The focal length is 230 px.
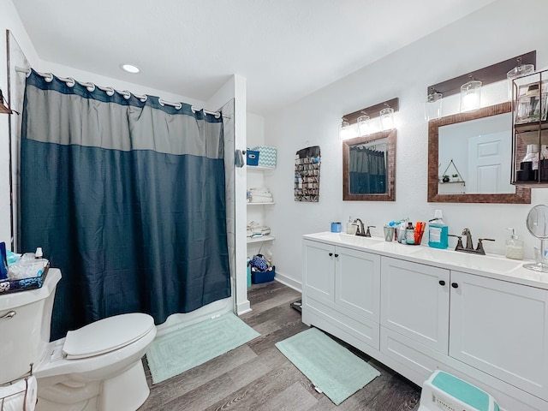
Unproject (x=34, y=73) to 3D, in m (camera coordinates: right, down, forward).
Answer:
(-1.66, -0.92, 1.60)

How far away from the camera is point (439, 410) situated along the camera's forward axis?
112 centimetres

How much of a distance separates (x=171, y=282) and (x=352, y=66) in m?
2.60

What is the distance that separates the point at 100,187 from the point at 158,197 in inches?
16.4

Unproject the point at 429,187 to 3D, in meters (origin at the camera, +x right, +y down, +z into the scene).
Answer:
(1.17, -0.13, 1.74)

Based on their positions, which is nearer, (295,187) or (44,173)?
(44,173)

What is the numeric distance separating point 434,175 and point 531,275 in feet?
2.70

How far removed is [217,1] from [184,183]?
1382 mm

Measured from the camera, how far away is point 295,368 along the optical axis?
163cm

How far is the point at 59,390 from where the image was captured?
1.21 m

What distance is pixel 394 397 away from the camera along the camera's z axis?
1395 millimetres

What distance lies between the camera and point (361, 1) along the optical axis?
1.43m

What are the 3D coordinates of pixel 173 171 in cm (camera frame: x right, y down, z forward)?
(-93, -31, 212)

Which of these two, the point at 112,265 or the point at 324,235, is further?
the point at 324,235

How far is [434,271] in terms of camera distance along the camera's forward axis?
133cm

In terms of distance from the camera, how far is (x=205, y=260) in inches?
89.2

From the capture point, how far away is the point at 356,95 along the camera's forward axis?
2238mm

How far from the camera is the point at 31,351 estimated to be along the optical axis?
1.07 metres

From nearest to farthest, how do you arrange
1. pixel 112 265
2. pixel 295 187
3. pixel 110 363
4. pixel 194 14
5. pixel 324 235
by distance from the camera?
pixel 110 363
pixel 194 14
pixel 112 265
pixel 324 235
pixel 295 187

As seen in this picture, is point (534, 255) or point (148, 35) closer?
point (534, 255)

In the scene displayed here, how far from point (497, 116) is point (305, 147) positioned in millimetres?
1715

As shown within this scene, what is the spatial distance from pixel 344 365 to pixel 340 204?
1.41 m

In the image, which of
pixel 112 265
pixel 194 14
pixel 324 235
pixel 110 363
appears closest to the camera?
pixel 110 363
